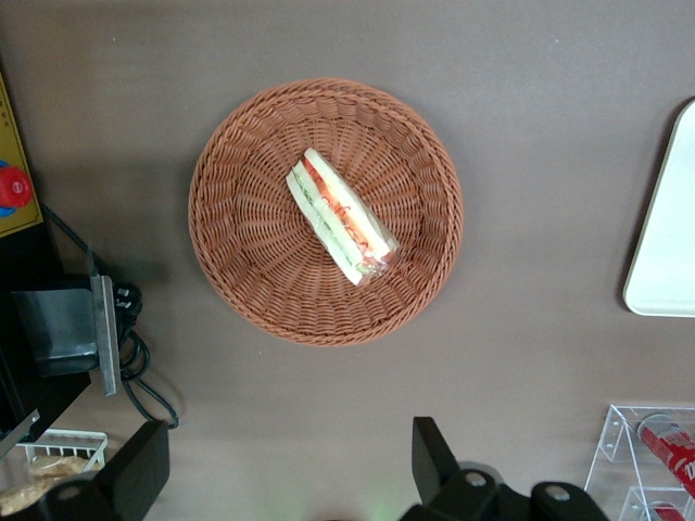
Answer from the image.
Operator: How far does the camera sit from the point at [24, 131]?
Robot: 47.0 cm.
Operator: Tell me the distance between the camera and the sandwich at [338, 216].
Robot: 40.6 cm.
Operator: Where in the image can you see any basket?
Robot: [234, 262]
